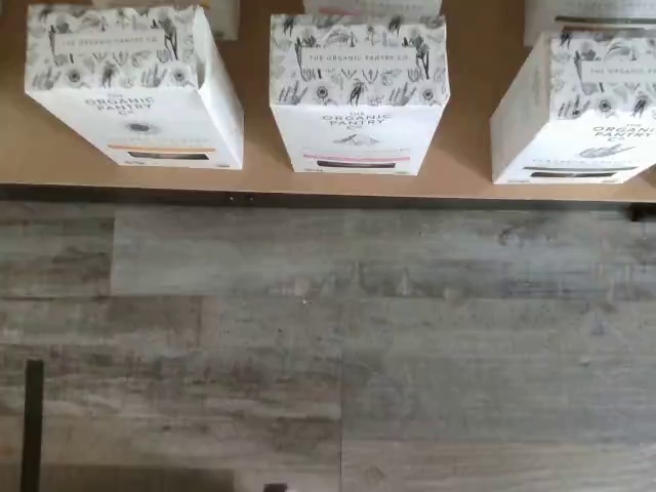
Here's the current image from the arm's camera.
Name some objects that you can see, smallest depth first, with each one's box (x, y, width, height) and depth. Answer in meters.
white cardboard box: [491, 30, 165, 153]; 0.408 m
white cardboard box: [270, 15, 180, 160]; 0.416 m
white cardboard box: [25, 5, 218, 164]; 0.420 m

